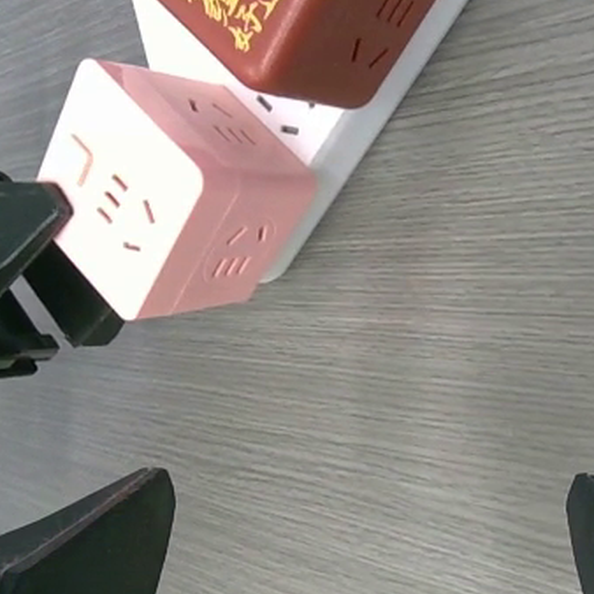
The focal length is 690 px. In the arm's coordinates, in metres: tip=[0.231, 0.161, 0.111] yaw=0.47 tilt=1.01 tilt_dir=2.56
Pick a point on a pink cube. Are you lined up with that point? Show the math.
Pink cube: pixel (185, 190)
Where the gripper would land, going straight down: (557, 445)
Error right in the image: about -0.072 m
Error up in the image: about 0.076 m
Image right, in the arm's axes = (cos(yaw), sin(yaw)) = (cos(0.47), sin(0.47)) = (0.892, 0.453)
Image up, in the arm's axes = (-sin(yaw), cos(yaw)) = (-0.453, 0.892)
Move = error right * image right + error up * image up = -0.072 * (0.892, 0.453) + 0.076 * (-0.453, 0.892) = (-0.099, 0.035) m
New position = tip + move = (0.231, 0.161) + (-0.099, 0.035) = (0.132, 0.196) m
Distance to move = sqrt((-0.099)^2 + 0.035^2) = 0.105 m
Lined up (within 0.02 m)? 0.105 >= 0.02, so no
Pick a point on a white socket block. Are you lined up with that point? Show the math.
White socket block: pixel (329, 137)
Where the gripper would land, going straight down: (557, 445)
Error right in the image: about -0.070 m
Error up in the image: about 0.105 m
Image right, in the arm's axes = (cos(yaw), sin(yaw)) = (cos(0.47), sin(0.47)) = (0.892, 0.453)
Image up, in the arm's axes = (-sin(yaw), cos(yaw)) = (-0.453, 0.892)
Move = error right * image right + error up * image up = -0.070 * (0.892, 0.453) + 0.105 * (-0.453, 0.892) = (-0.110, 0.062) m
New position = tip + move = (0.231, 0.161) + (-0.110, 0.062) = (0.121, 0.223) m
Distance to move = sqrt((-0.110)^2 + 0.062^2) = 0.126 m
Lined up (within 0.02 m)? 0.126 >= 0.02, so no
